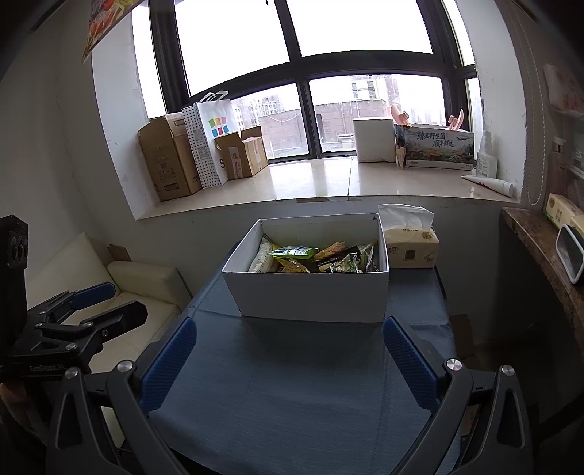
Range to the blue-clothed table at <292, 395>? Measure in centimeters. 29.6
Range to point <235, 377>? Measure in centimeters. 33.6
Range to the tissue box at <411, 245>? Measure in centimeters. 43.2
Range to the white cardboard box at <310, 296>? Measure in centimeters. 37.3
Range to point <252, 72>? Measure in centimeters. 85.6
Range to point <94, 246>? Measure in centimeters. 101.5
